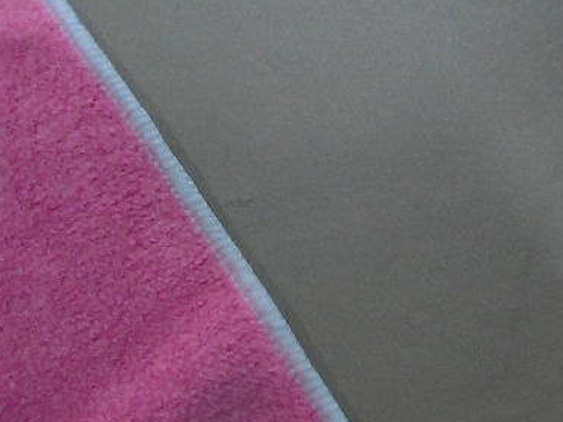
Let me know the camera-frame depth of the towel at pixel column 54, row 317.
21.0cm or so.

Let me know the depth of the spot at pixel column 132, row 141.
21.1cm or so.

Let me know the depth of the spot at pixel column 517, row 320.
18.6cm or so.

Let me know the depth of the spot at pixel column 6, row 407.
21.0cm or so.

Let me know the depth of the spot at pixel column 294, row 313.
19.9cm or so.

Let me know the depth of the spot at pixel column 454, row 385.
18.8cm or so.

